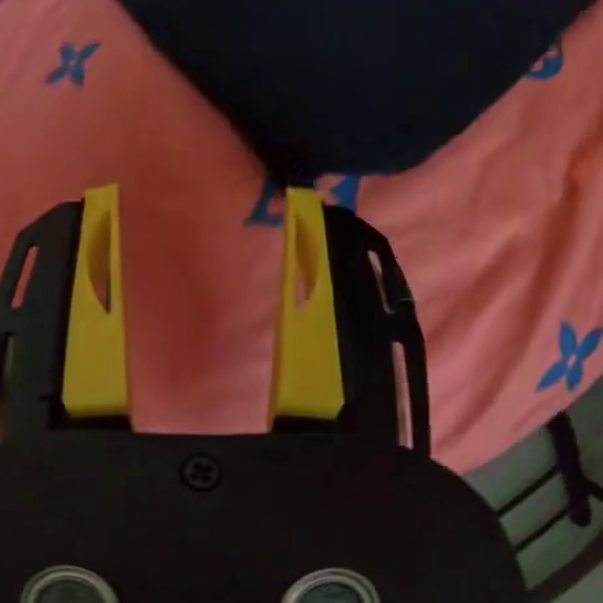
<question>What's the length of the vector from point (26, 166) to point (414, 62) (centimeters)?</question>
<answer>39.4</answer>
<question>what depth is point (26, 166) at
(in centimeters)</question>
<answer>28.0</answer>
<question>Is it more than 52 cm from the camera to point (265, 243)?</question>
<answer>no</answer>
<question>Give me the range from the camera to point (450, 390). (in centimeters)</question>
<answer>29.0</answer>
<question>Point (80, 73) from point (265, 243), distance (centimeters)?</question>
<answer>26.9</answer>
